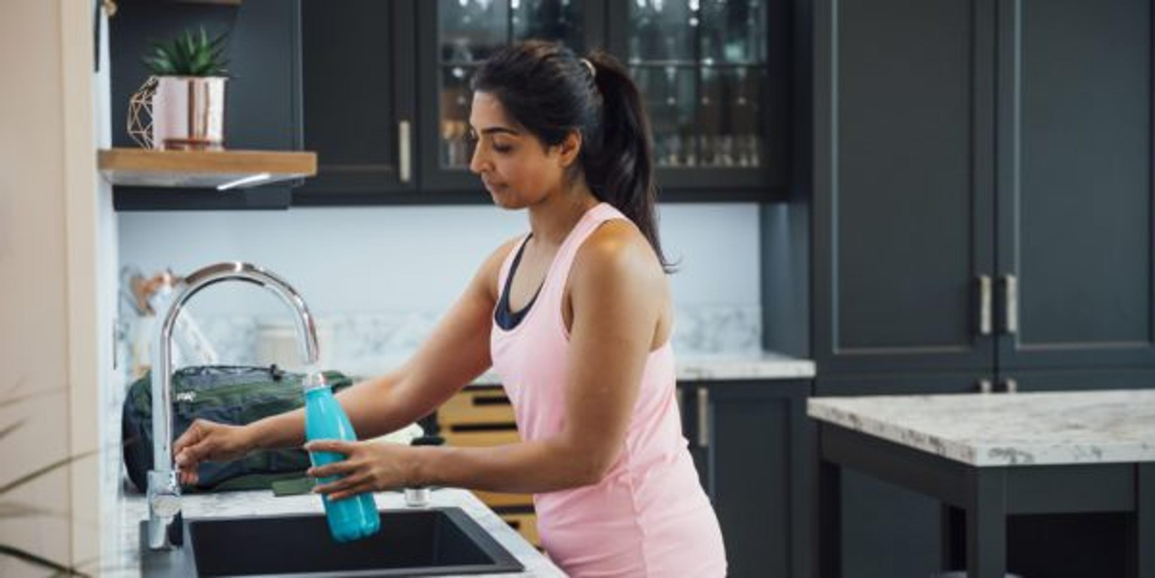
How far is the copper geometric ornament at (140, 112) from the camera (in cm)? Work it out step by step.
Opposite edges: (150, 75), (146, 148)
Actual span: about 10.4 cm
Apparent span = sqrt((150 - 146)^2 + (148 - 75)^2) = 73 px
Focal length: about 1710 px
Depth = focal length * actual span / apparent span = 1710 * 10.4 / 73 = 243.6 cm
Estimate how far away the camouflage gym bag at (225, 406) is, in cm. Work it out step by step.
Opposite edges: (126, 391), (350, 385)
Actual span: about 34.1 cm
Apparent span = sqrt((350 - 126)^2 + (391 - 385)^2) = 224 px
Depth = focal length * actual span / apparent span = 1710 * 34.1 / 224 = 260.3 cm
